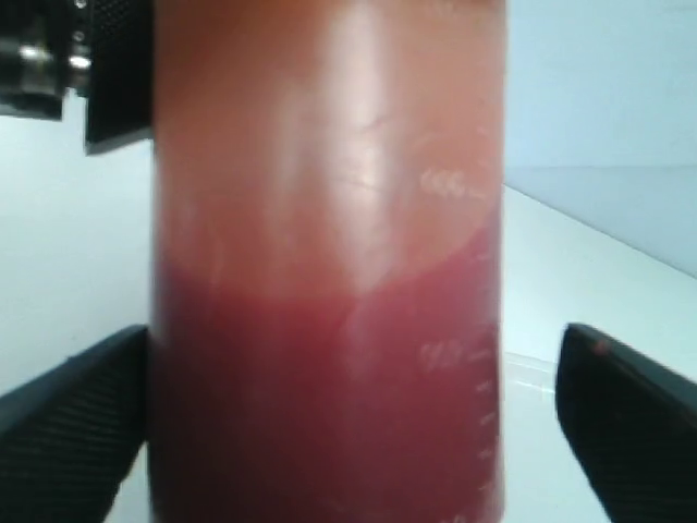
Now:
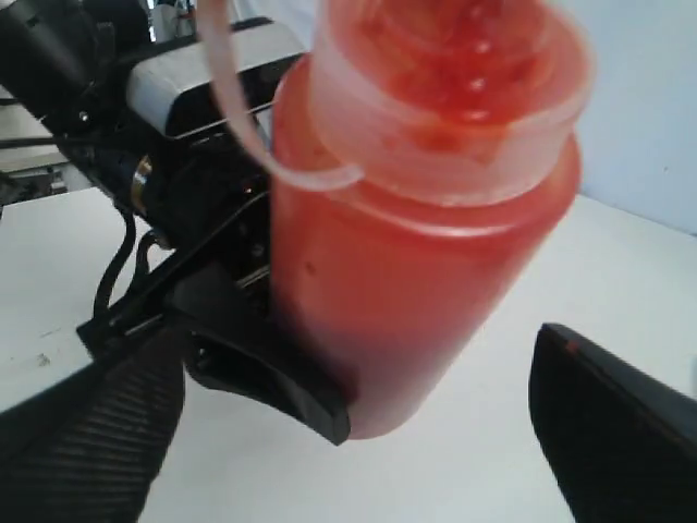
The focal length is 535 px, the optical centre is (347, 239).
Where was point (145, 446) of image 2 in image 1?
on the gripper
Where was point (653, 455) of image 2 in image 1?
on the gripper
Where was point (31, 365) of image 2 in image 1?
out of view
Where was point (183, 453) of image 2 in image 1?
out of view
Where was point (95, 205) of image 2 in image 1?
out of view
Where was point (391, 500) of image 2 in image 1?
out of view
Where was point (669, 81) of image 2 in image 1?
out of view
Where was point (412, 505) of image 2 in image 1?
out of view
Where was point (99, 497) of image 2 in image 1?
on the gripper
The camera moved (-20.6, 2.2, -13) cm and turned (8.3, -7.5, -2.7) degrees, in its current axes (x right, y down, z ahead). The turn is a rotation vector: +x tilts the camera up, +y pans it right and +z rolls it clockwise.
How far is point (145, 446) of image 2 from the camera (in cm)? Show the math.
Match in image 1: it moves with the camera, so can't triangulate
Depth ~ 10.3 cm
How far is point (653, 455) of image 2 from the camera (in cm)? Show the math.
Match in image 1: it moves with the camera, so can't triangulate
Depth ~ 7.6 cm
